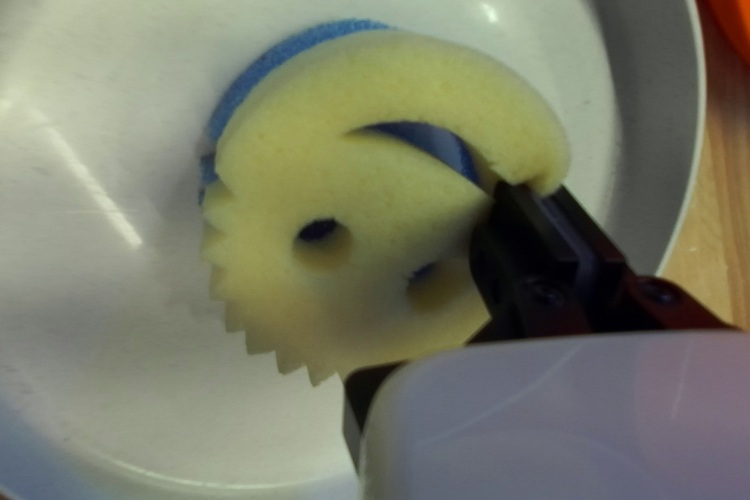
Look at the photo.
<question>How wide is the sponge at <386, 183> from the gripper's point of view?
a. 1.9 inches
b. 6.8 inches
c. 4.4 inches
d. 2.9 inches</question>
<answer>d</answer>
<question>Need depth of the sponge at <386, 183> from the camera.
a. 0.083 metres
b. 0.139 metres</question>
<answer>b</answer>
